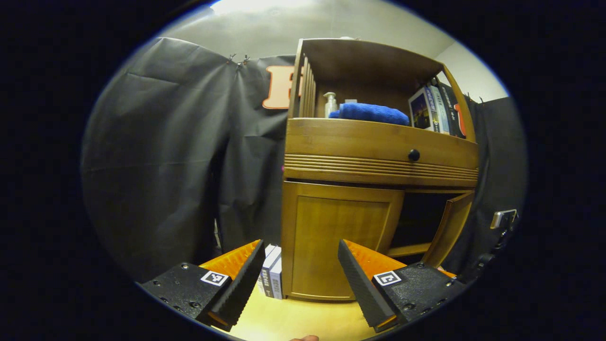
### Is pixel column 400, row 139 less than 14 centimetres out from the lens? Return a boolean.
false

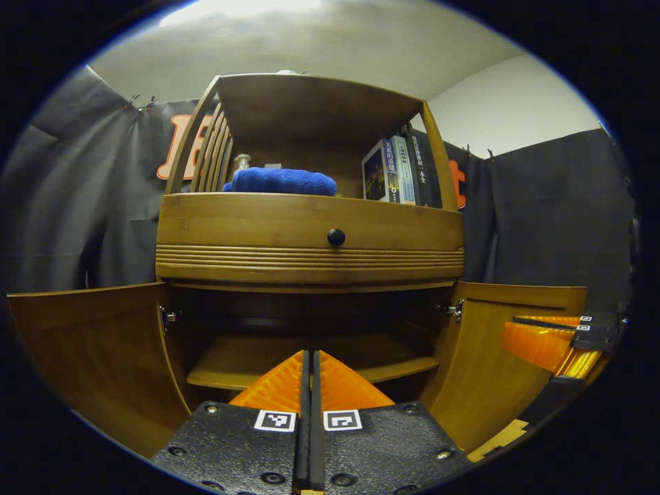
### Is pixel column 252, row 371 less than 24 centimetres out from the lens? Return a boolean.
false

